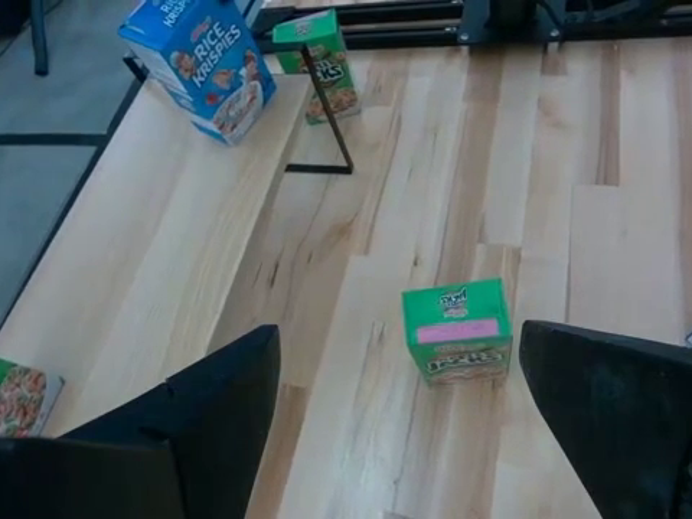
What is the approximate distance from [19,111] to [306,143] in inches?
94.59

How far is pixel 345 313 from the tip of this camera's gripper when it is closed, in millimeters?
374

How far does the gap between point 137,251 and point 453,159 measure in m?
0.350

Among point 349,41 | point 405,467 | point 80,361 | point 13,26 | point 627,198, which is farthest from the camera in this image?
point 13,26

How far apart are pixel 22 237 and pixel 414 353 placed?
2.062 meters

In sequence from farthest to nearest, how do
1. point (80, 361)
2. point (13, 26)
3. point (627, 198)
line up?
point (13, 26), point (627, 198), point (80, 361)

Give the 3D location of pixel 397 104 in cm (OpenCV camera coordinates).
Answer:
(6.6, -20.0, 60.3)

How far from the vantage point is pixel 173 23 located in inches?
12.70

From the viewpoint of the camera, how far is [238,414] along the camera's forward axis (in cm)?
8.0

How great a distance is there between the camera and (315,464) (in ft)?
1.369

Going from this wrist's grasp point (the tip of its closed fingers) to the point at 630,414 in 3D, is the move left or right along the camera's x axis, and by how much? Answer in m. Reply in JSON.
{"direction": "right", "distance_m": 0.030}

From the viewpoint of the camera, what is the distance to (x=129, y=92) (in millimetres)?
2173

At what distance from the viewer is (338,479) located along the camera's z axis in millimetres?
406

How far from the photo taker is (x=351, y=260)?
1.672 ft

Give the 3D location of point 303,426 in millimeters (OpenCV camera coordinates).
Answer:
(-40, 156, 437)

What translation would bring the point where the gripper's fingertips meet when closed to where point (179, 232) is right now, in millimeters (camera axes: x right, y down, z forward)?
(-150, -42, 279)

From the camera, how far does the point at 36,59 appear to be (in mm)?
2436

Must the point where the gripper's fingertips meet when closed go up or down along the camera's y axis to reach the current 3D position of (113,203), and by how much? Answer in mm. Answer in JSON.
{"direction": "up", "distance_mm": 70}

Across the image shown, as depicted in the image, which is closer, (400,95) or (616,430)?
(616,430)

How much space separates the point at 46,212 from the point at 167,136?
181.1cm

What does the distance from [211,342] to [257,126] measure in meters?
0.203

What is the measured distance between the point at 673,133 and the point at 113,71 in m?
2.480

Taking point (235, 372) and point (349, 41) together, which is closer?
point (235, 372)

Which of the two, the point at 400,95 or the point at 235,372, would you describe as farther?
the point at 400,95

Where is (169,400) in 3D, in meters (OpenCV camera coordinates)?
(-0.026, 0.021, 0.070)

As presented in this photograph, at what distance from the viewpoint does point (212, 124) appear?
1.254ft

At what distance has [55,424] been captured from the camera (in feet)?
1.091
